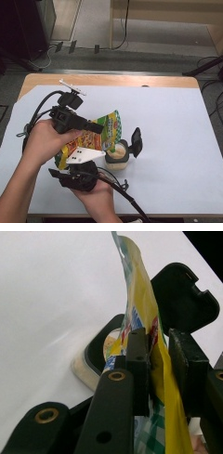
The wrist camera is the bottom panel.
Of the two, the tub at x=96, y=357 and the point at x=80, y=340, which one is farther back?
the point at x=80, y=340
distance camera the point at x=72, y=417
0.066 m
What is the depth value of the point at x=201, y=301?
0.186 m
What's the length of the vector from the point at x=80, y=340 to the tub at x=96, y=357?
0.087 m
